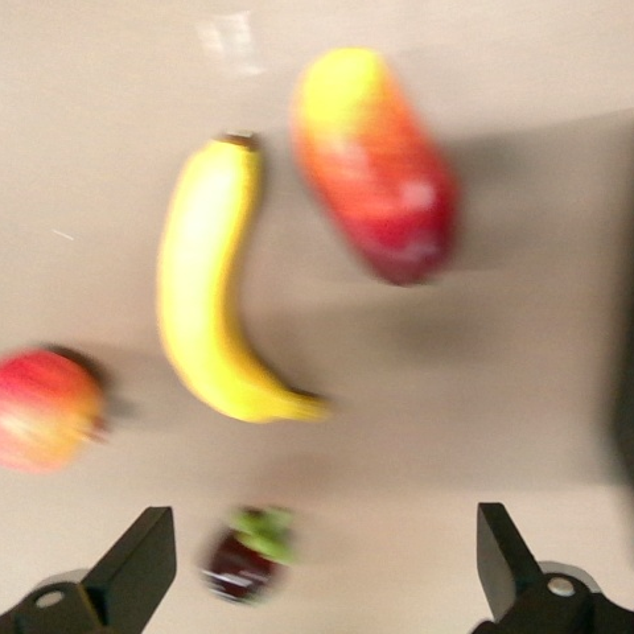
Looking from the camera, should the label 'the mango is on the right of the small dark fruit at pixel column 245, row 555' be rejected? No
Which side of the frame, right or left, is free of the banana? Right
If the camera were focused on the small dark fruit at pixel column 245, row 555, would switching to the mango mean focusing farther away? No
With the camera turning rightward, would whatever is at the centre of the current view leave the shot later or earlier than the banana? Later
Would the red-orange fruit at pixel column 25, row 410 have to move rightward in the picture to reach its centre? Yes
